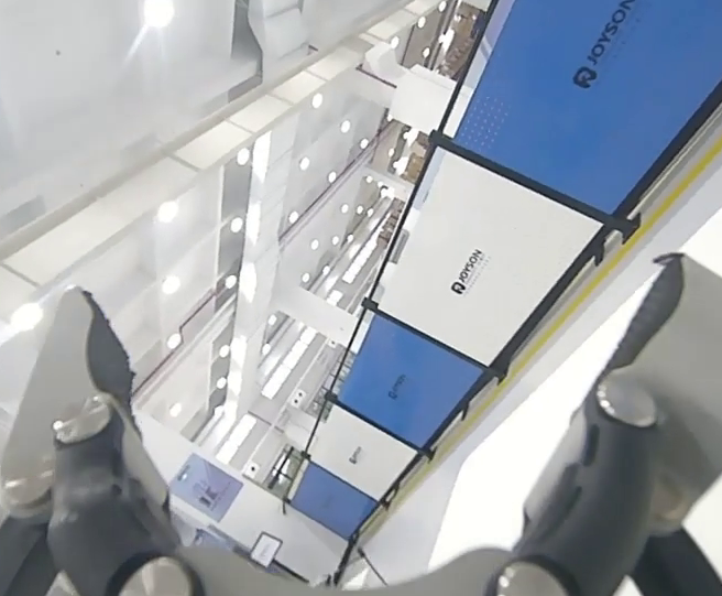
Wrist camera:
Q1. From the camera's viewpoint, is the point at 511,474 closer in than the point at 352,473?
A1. Yes.

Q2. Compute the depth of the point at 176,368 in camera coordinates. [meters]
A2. 7.61 m.

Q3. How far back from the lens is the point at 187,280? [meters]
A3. 7.26 m.

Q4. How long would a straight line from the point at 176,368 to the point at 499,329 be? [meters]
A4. 5.84 m.

